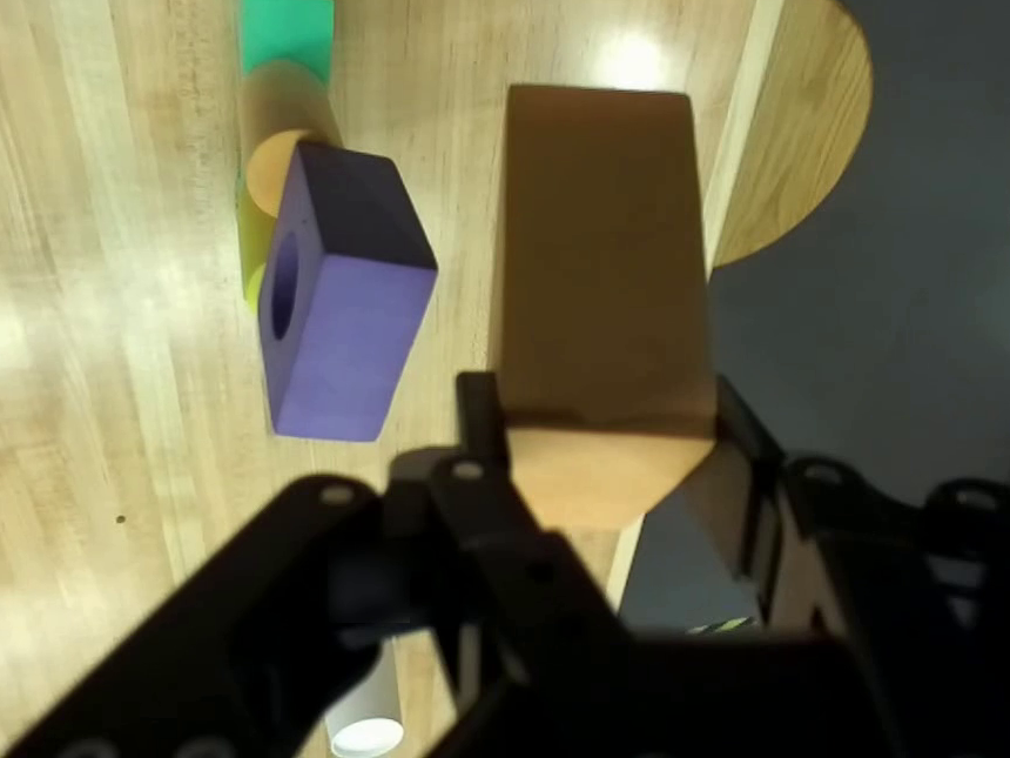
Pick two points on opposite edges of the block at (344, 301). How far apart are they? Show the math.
Physical span ~ 10.2 cm
Opposite edges: (314, 437), (377, 156)
Span in the image = sqrt((377 - 314)**2 + (437 - 156)**2) = 288 px
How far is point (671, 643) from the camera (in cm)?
9.3
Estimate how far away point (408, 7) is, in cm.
44.4
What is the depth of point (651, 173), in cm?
17.4
